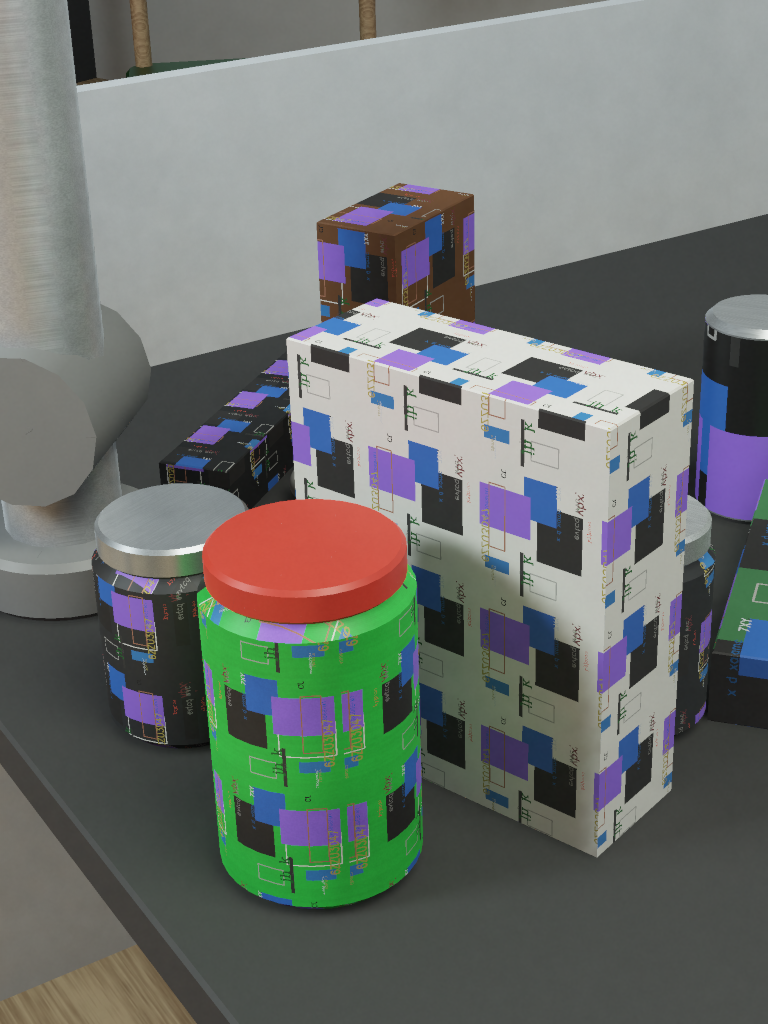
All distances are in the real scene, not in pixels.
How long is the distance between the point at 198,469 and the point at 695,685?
346 millimetres

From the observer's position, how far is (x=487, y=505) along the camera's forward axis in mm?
704

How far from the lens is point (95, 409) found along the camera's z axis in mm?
888

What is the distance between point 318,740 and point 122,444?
51.0 cm

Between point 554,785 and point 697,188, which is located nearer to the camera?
point 554,785

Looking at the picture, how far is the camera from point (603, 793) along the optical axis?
2.386 ft

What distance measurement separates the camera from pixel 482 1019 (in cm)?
65.6

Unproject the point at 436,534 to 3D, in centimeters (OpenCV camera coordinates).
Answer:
(2.2, 1.0, 72.9)

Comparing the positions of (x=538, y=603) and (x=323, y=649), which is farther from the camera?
(x=538, y=603)

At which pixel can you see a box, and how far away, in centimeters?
(517,549), 70.2 centimeters

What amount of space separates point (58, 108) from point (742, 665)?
16.79 inches

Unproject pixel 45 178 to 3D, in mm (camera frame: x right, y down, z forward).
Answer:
(-167, -165, 849)

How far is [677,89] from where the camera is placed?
1.581m

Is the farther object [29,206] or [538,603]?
[29,206]

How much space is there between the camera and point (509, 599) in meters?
0.715

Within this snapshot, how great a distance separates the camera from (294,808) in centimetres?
68.6

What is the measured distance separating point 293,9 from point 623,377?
385.7cm

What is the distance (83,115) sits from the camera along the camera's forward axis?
4.200 ft
